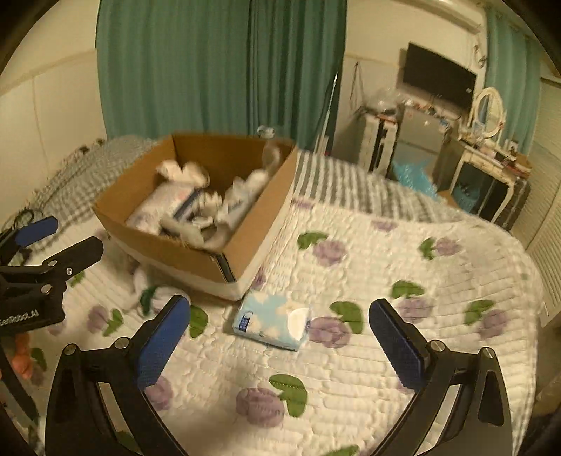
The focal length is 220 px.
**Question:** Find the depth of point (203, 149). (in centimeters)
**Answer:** 30 cm

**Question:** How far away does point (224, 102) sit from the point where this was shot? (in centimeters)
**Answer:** 154 cm

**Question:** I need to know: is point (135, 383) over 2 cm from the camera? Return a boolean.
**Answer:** True

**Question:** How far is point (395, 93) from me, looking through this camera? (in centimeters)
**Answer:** 140 cm

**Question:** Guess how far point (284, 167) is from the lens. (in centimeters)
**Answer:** 23 cm

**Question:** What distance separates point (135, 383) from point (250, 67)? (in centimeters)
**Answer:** 228 cm

